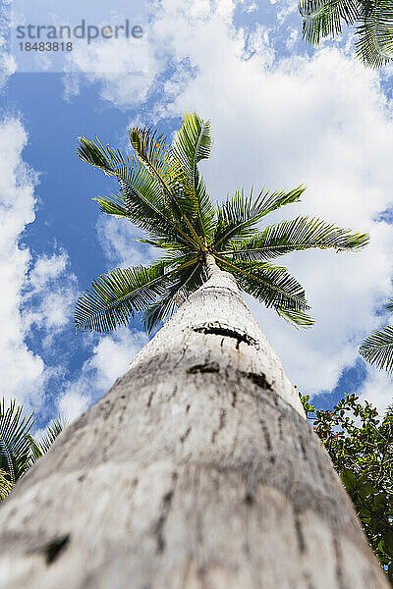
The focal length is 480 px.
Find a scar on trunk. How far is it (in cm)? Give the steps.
Location: (227, 333)
Edges: (196, 325), (258, 343)
Size in pixels = √((258 − 196)² + (343 − 325)²) = 65 px
Actual size ≈ 12.0 cm
Distance = focal length × actual size / size in pixels = 480 × 12.0 / 65 = 88.6 cm
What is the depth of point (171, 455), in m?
0.475
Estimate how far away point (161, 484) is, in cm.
44.1
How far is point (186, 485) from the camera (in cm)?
44.1
